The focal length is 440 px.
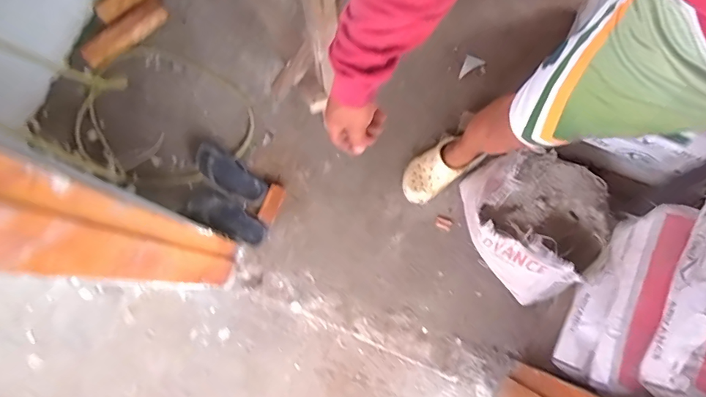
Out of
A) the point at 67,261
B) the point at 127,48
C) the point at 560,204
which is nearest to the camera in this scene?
the point at 67,261

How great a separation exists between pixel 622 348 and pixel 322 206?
0.76m

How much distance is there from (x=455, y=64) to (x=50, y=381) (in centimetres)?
139.9

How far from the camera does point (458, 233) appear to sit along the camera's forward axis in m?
1.20

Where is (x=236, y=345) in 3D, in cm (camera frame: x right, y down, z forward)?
(-31.4, 39.5, 117.1)

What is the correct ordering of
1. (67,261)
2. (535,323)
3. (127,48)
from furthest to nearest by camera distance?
(127,48), (535,323), (67,261)

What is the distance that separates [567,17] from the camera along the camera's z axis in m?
1.25

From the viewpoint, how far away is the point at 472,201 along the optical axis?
1074 millimetres

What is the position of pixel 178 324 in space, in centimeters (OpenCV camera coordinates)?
(-47.8, 34.6, 119.2)

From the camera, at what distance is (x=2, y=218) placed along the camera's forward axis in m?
0.42

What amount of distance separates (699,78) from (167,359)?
124.6 centimetres

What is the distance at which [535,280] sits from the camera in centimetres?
98.8

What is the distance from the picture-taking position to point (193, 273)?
0.94 meters

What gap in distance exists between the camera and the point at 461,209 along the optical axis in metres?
1.21

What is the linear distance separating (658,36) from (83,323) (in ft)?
4.40

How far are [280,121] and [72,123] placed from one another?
560 millimetres

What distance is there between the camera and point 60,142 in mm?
1153

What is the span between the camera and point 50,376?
1.11 m

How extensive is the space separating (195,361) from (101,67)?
0.85 meters

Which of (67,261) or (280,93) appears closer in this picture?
(67,261)

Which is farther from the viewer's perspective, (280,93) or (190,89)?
(190,89)

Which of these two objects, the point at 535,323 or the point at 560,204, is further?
the point at 535,323

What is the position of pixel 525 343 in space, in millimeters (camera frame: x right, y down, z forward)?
(437, 368, 1103)
